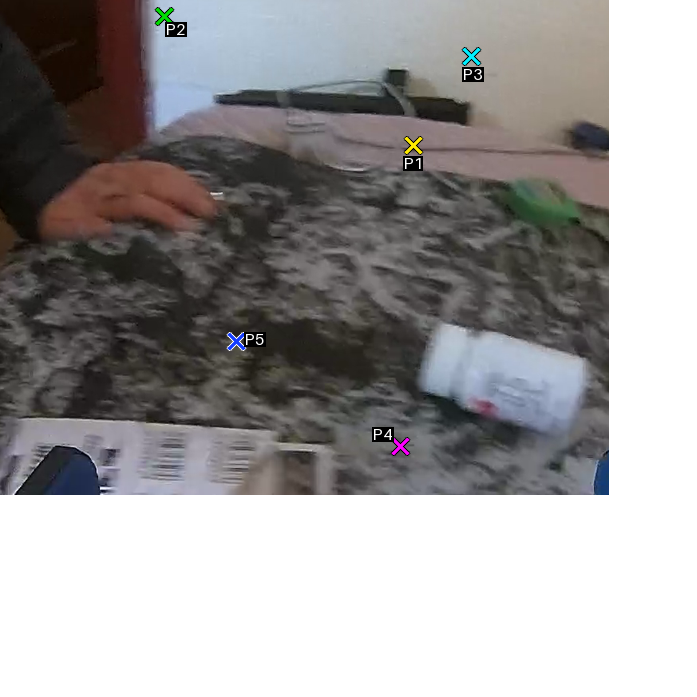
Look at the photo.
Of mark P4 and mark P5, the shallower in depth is mark P4.
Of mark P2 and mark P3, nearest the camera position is mark P3.
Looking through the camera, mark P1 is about 22.4 inches away.
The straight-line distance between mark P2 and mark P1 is 18.2 inches.
